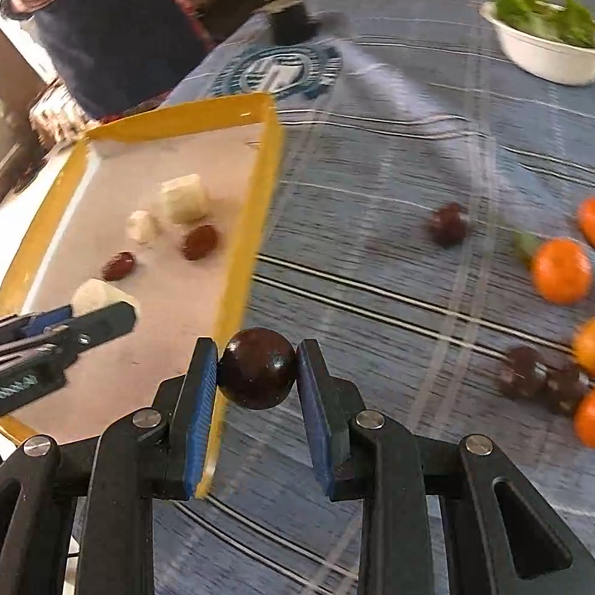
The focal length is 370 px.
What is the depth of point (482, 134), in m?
0.219
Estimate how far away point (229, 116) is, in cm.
33.1
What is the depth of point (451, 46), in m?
0.307
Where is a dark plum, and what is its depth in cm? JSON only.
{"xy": [256, 366], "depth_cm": 11.1}
